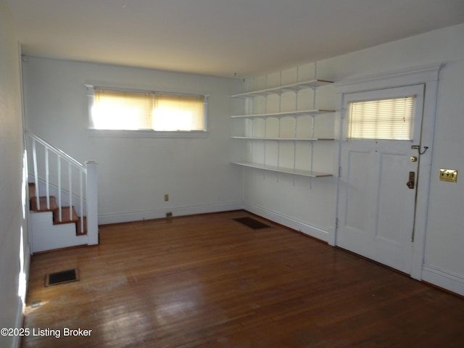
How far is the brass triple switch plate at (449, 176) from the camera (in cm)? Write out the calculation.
Edges: (439, 175), (457, 175)
True span ≈ 17.8 cm
Apparent span = 457 − 439 = 18 px
Focal length ≈ 320 px
Distance = focal length × true span / apparent span = 320 × 17.8 / 18 = 316.4 cm
